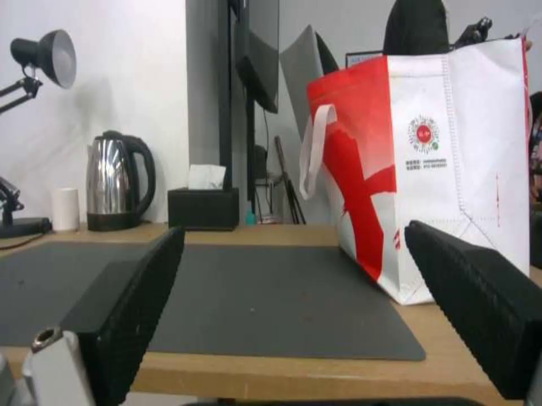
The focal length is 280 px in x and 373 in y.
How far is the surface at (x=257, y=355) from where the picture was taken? 28.9 centimeters.
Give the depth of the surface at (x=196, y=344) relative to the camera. 30.7 centimeters.
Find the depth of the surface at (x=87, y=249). 66.3 centimeters.
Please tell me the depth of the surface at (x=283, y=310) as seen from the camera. 37.8 centimeters.
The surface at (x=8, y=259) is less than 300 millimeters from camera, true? No.
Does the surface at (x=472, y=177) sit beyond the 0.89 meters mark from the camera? No.
